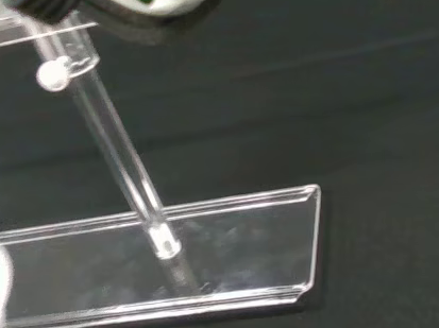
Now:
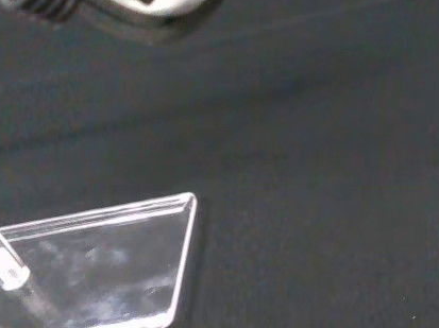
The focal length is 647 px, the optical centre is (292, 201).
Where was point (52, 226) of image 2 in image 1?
[193, 210]
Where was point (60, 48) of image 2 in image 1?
[177, 63]
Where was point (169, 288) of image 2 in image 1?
[306, 260]
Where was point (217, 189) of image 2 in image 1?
[337, 183]
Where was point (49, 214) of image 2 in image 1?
[188, 201]
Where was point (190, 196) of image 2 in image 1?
[315, 188]
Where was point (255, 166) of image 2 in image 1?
[370, 164]
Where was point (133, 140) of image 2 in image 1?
[255, 141]
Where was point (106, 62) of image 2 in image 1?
[222, 75]
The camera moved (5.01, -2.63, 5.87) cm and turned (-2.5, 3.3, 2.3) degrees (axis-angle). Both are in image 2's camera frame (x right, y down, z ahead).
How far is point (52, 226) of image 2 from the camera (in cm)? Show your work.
Match in image 1: (193, 210)
Lens distortion: small
Without the rotation = (193, 210) rotated by (2.5, -3.3, -2.3) degrees = (154, 186)
Disparity in x = 154 − 52 = 102 px
Pixels from centre = 154 − 292 = -138 px
Depth = (focal length × move right − pixels from centre × move ahead) / disparity = (647 × 5.01 − (-138) × 5.87) / 102 = (3241.47 − (-810.06)) / 102 = 4051.53 / 102 = 39.7 cm
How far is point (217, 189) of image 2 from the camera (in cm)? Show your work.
Match in image 1: (337, 183)
Lens distortion: small
Without the rotation = (337, 183) rotated by (2.5, -3.3, -2.3) degrees = (298, 154)
Disparity in x = 298 − 217 = 81 px
Pixels from centre = 298 − 292 = 6 px
Depth = (focal length × move right − pixels from centre × move ahead) / disparity = (647 × 5.01 − 6 × 5.87) / 81 = (3241.47 − 35.22) / 81 = 3206.25 / 81 = 39.6 cm
